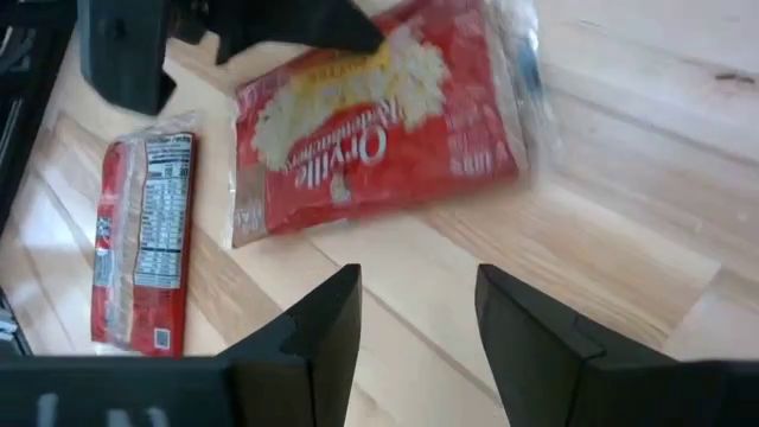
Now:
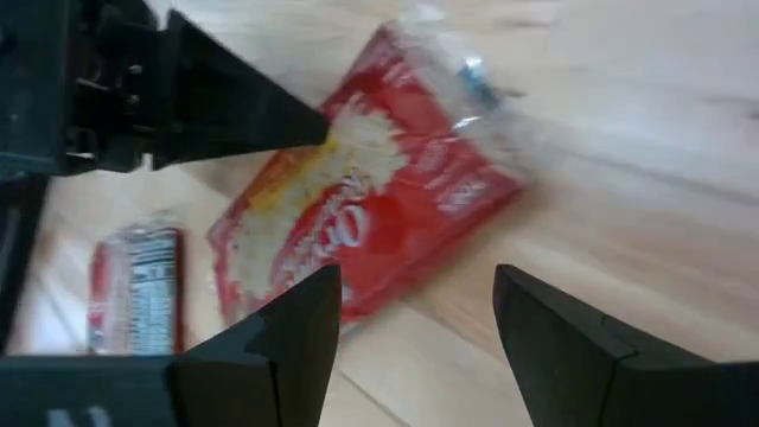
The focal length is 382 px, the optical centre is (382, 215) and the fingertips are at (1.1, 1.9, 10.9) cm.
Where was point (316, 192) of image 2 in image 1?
[351, 101]
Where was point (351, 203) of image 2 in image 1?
[380, 125]
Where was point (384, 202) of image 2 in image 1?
[409, 137]
